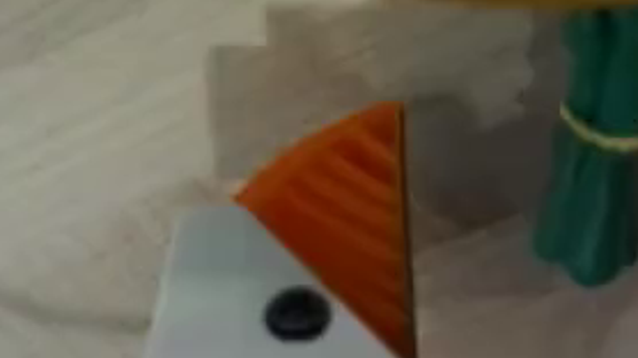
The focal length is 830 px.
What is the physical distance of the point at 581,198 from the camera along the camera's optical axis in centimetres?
19.9

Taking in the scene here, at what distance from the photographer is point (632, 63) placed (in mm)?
182

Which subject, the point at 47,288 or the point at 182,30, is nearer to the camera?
the point at 182,30

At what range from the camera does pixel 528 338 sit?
9.57 inches

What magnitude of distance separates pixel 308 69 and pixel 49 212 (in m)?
0.08

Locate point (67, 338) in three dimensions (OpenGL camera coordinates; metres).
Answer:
(-0.070, -0.044, -0.241)

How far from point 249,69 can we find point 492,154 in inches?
2.62

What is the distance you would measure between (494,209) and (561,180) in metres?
0.03

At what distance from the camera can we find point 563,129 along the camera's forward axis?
0.656ft

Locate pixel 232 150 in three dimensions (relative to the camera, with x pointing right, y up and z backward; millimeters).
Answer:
(-22, 8, -217)

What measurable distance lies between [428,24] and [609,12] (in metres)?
0.04

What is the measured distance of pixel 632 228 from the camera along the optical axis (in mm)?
206

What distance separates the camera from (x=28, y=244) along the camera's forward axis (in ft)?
0.75

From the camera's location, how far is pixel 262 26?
202mm

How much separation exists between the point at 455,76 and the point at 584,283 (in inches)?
2.43

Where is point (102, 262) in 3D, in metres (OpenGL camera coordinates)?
(-0.058, -0.022, -0.230)

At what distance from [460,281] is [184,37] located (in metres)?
0.10

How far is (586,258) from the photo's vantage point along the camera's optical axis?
0.20m

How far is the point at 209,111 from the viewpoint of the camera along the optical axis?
212 millimetres
